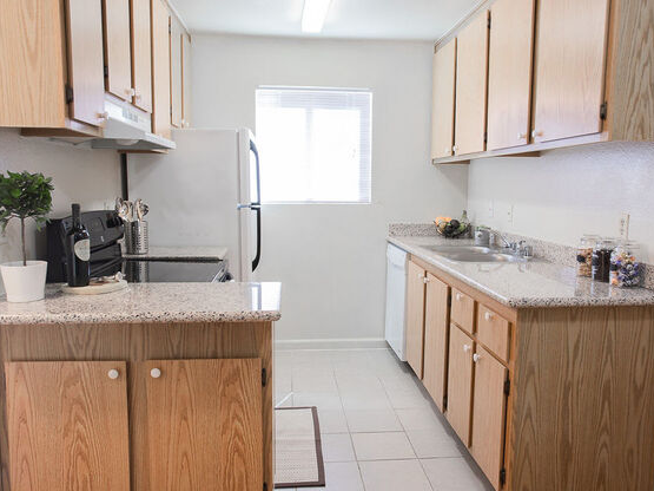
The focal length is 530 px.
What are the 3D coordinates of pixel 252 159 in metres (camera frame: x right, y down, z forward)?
(-0.51, -0.59, 3.69)

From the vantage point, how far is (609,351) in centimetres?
188

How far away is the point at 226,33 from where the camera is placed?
12.5ft

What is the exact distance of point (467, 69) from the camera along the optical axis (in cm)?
323

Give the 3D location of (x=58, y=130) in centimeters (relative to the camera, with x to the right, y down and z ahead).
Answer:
(-87, -37, 175)

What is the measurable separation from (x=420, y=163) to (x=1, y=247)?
9.82 ft

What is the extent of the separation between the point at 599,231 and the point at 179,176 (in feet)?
7.56

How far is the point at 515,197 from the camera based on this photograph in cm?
323

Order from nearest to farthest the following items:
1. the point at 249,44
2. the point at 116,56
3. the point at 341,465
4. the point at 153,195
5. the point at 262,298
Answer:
the point at 262,298
the point at 116,56
the point at 341,465
the point at 153,195
the point at 249,44

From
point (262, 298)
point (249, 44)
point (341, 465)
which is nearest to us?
point (262, 298)

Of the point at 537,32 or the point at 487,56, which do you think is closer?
the point at 537,32

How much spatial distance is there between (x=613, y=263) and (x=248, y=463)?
5.14 ft

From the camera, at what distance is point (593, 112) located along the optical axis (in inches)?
74.7

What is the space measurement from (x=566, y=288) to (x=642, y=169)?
57cm

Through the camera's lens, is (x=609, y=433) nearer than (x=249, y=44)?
Yes

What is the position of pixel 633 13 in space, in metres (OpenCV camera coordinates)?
(1.06, -0.80, 1.80)

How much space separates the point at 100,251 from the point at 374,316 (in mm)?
2356

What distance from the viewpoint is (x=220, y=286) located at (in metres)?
1.92

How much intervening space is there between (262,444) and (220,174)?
6.31ft

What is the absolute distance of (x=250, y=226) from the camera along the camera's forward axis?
3.34 meters

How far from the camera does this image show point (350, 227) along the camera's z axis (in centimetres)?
409

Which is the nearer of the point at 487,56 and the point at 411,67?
the point at 487,56

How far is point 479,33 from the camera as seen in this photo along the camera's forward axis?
3.01 metres
